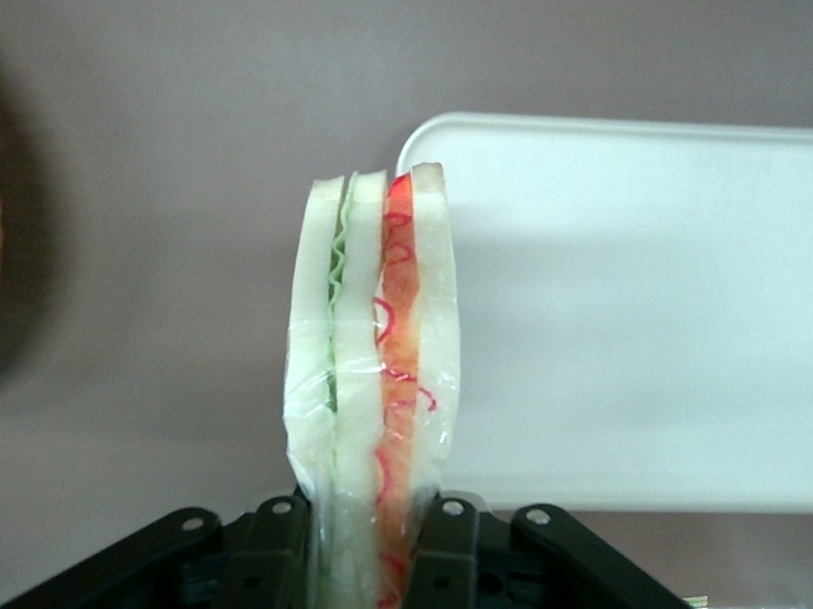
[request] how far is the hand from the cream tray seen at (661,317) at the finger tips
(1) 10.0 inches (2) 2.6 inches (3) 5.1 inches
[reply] 1
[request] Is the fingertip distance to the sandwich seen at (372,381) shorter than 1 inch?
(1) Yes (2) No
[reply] 2
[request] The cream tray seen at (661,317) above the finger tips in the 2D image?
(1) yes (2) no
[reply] 1
